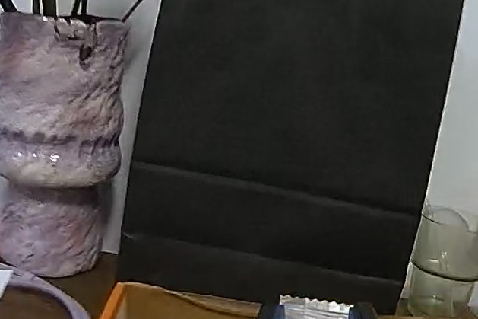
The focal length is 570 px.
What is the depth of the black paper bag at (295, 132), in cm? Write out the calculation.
True size: about 24.9 cm
Edge pixels: (140, 103), (433, 158)
Size in the image = sqrt((433 - 140)^2 + (158 - 103)^2) = 298 px
Depth = focal length * true size / size in the image = 570 * 24.9 / 298 = 47.6 cm
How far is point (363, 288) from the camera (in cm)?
49.6
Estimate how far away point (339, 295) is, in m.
0.497
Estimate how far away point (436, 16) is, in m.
0.448
